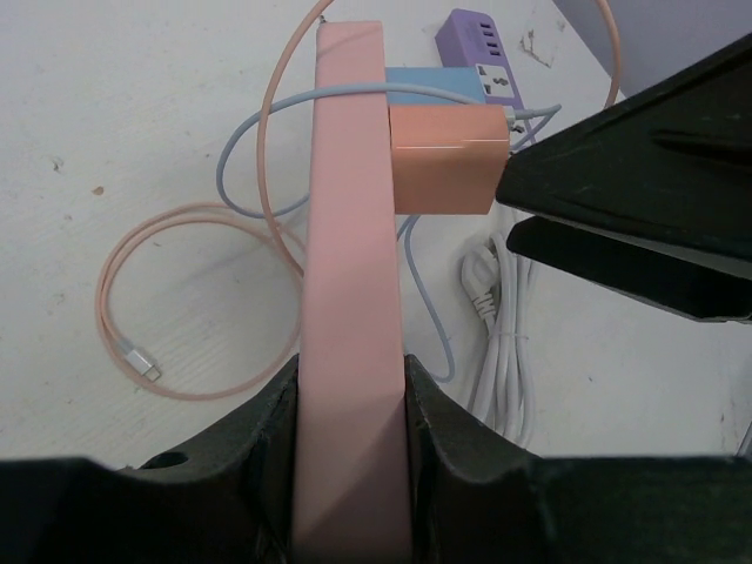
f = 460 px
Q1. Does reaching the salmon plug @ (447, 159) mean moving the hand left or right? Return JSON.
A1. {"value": "right"}

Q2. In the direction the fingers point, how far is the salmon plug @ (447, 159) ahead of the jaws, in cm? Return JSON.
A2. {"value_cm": 5.9}

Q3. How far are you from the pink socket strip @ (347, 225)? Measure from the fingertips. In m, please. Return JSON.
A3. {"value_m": 0.044}

